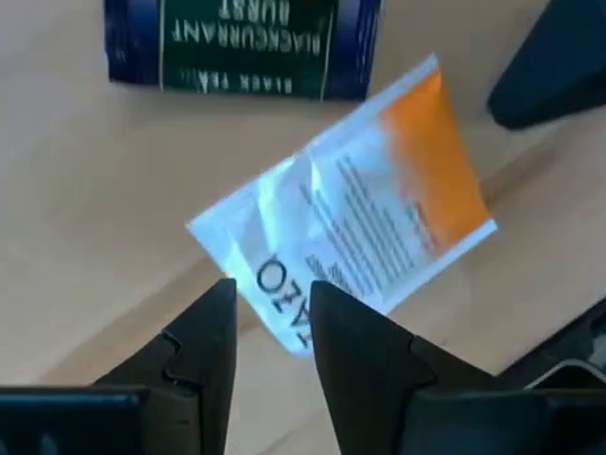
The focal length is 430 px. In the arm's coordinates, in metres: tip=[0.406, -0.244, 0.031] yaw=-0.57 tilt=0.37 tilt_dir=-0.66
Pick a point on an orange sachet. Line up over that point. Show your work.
Orange sachet: at (371, 213)
Going straight down, the gripper lands at: (260, 278)
Error right in the picture: about 0.033 m
Error up in the picture: about 0.017 m
Picture right, in the arm's axes = (cos(yaw), sin(yaw)) = (cos(-0.57), sin(-0.57)) = (0.842, -0.540)
Picture up, in the arm's axes = (-sin(yaw), cos(yaw)) = (0.540, 0.842)
Move = error right * picture right + error up * picture up = 0.033 * (0.842, -0.540) + 0.017 * (0.540, 0.842) = (0.037, -0.004) m
New position = tip + move = (0.406, -0.244) + (0.037, -0.004) = (0.443, -0.248) m
Length of the move = sqrt(0.037^2 + (-0.004)^2) = 0.037 m
Lined up already (within 0.02 m)? 0.037 >= 0.02, so no
